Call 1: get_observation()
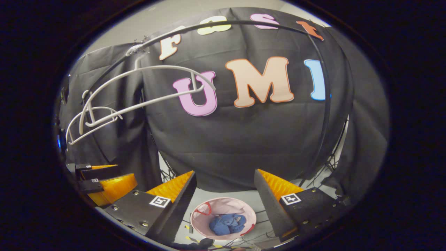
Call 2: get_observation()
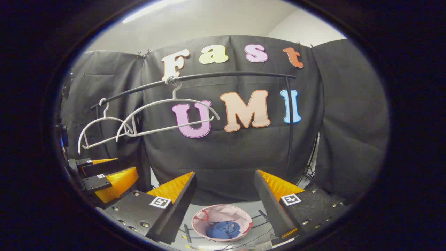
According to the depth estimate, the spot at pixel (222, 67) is 741 mm from the camera.
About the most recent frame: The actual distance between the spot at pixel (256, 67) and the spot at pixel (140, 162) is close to 1312 mm.
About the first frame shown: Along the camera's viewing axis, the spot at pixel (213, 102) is 626 mm out.
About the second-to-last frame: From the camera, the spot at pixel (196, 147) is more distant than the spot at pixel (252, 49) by 306 mm.
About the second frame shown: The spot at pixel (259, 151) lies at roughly 810 mm from the camera.
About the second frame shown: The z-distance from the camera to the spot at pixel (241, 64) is 733 mm.
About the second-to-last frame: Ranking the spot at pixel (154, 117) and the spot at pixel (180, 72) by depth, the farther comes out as the spot at pixel (154, 117).
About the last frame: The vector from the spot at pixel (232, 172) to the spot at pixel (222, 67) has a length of 952 mm.
